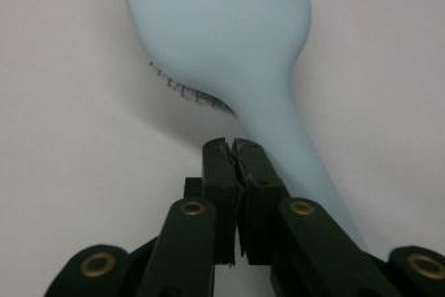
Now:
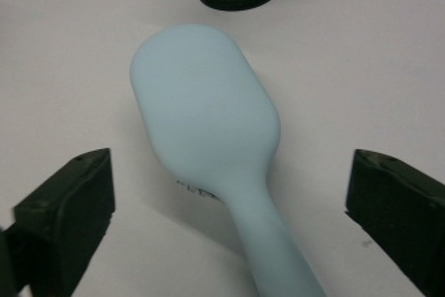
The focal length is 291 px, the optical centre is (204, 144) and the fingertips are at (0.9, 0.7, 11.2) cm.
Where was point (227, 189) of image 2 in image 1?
[236, 92]
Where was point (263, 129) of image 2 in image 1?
[291, 22]
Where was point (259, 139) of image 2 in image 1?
[284, 32]
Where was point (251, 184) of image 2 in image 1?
[268, 87]
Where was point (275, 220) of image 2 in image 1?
[297, 133]
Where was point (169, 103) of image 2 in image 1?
out of view
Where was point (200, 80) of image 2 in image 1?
out of view
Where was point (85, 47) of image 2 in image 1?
out of view
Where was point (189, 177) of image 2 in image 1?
[187, 76]
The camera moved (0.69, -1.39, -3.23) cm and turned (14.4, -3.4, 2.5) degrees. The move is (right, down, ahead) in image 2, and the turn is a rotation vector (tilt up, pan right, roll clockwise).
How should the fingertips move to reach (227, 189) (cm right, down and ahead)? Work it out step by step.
In image 1: (236, 92)
Lens distortion: small
With the camera's turn undone = (236, 92) rotated by (-14.4, 3.4, -2.5) degrees = (252, 164)
Disparity in x = 252 − 227 = 25 px
Pixels from centre = 252 − 204 = 48 px
Depth = (focal length × move right − pixels from centre × move ahead) ÷ disparity = (291 × 0.69 − 48 × (-3.23)) ÷ 25 = (200.79 − (-155.04)) ÷ 25 = 355.83 ÷ 25 = 14.2 cm
Right of the camera = (x − centre x) × depth ÷ focal length = (227 − 204) × 14.2 ÷ 291 = 1.1 cm
Down from the camera = (y − centre y) × depth ÷ focal length = (189 − 144) × 14.2 ÷ 291 = 2.2 cm
From the fingertips = (right, down, depth) − fingertips = (1.1, 2.2, 14.2) − (0.9, 0.7, 11.2) = (0.2, 1.5, 3.0) cm
Would closing now pinch that exact spot? no
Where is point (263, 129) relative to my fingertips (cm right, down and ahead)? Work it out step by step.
In image 1: (291, 22)
Lens distortion: small
With the camera's turn undone = (291, 22) rotated by (-14.4, 3.4, -2.5) degrees = (300, 96)
Disparity in x = 300 − 263 = 37 px
Pixels from centre = 300 − 204 = 96 px
Depth = (focal length × move right − pixels from centre × move ahead) ÷ disparity = (291 × 0.69 − 96 × (-3.23)) ÷ 37 = (200.79 − (-310.08)) ÷ 37 = 510.87 ÷ 37 = 13.8 cm
Right of the camera = (x − centre x) × depth ÷ focal length = (263 − 204) × 13.8 ÷ 291 = 2.8 cm
Down from the camera = (y − centre y) × depth ÷ focal length = (129 − 144) × 13.8 ÷ 291 = -0.7 cm
From the fingertips = (right, down, depth) − fingertips = (2.8, -0.7, 13.8) − (0.9, 0.7, 11.2) = (1.9, -1.4, 2.6) cm
Would closing now pinch that exact spot? no
